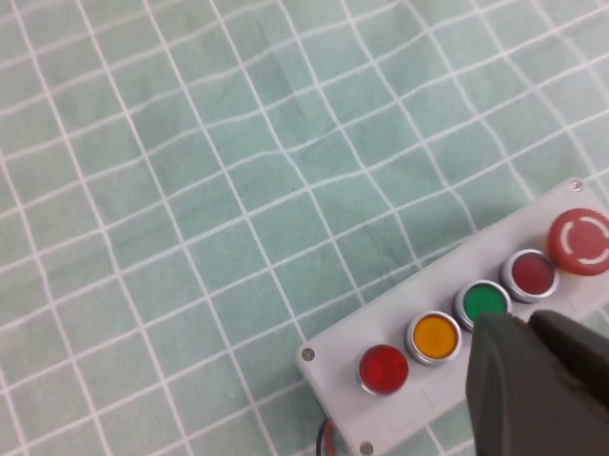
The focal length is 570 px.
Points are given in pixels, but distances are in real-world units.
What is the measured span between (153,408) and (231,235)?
0.413 ft

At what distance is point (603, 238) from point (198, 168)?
10.41 inches

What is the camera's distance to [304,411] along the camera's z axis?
374 millimetres

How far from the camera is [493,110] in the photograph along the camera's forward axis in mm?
430

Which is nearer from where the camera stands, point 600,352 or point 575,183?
point 600,352

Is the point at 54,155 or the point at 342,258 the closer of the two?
the point at 342,258

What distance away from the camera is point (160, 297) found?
39.6cm

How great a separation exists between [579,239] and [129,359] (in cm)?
28.4

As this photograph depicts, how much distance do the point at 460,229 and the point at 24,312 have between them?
30.4cm

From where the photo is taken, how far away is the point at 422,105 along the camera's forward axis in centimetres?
43.2

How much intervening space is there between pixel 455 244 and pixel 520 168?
76 mm

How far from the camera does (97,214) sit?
0.41 m

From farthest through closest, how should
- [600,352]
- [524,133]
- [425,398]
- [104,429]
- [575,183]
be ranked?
[524,133] > [104,429] > [575,183] > [425,398] > [600,352]

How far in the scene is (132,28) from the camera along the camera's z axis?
0.46 metres

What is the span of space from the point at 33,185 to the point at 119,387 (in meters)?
0.16

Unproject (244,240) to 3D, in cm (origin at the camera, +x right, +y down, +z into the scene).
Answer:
(-3.8, 0.4, 40.4)

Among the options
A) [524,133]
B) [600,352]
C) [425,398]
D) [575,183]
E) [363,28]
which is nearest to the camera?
[600,352]

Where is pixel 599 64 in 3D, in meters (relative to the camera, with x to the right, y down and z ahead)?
(0.228, -0.130, 0.440)

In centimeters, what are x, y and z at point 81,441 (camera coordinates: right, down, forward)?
(-13.8, 13.2, 37.1)

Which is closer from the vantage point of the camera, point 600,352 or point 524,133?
point 600,352

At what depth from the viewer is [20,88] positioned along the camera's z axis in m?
0.44

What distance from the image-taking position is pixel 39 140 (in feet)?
1.42

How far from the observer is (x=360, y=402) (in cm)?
31.1
